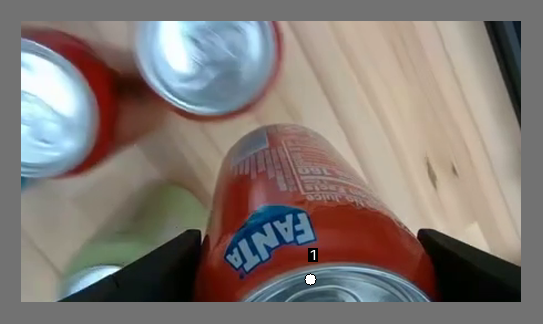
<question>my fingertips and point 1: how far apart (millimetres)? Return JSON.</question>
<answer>{"result_mm": 39}</answer>
